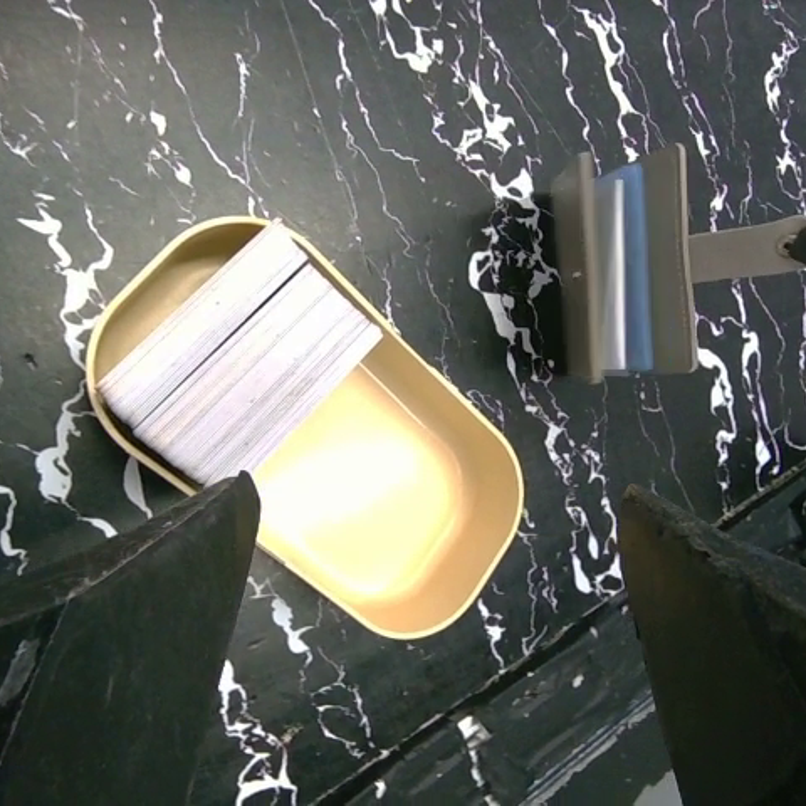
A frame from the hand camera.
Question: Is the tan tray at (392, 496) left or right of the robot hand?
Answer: left

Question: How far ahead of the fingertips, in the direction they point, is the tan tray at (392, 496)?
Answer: approximately 3 inches

